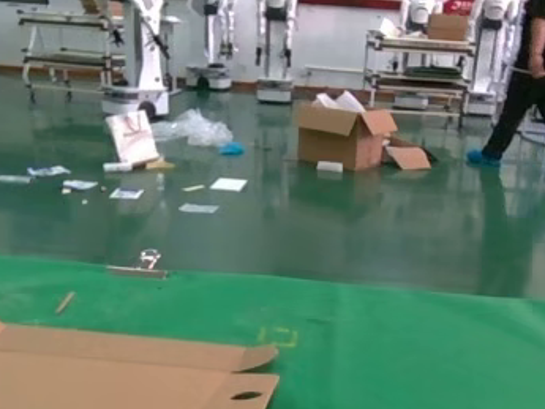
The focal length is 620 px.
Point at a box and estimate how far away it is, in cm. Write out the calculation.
Location: (346, 136)
Endpoints: (300, 133), (383, 142)
Apparent size = √((383 - 300)² + (142 - 133)²) = 83 px
Real size ≈ 58.0 cm
Depth = focal length × real size / apparent size = 620 × 58.0 / 83 = 433.3 cm
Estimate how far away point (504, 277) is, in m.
2.856
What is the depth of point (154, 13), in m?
5.146
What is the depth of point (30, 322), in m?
0.625
